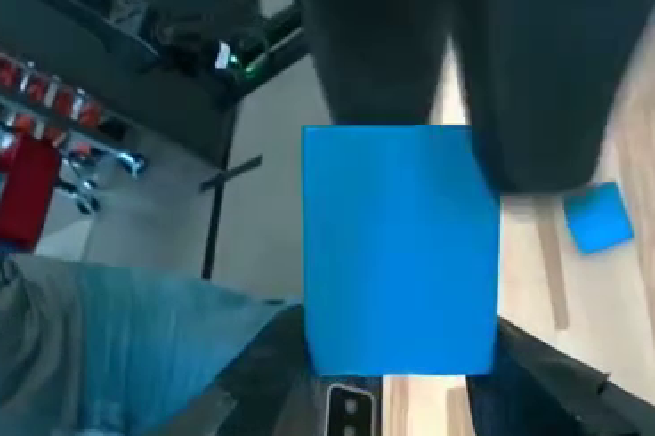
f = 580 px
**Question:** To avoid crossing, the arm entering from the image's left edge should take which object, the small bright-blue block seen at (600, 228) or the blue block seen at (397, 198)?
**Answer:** the blue block

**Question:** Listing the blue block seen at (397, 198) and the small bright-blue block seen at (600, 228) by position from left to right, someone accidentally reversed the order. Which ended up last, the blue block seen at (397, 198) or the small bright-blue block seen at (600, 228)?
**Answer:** the blue block

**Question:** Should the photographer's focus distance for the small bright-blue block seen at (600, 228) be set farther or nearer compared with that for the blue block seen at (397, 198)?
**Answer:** farther

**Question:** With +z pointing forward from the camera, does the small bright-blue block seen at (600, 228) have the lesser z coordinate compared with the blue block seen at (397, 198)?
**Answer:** no

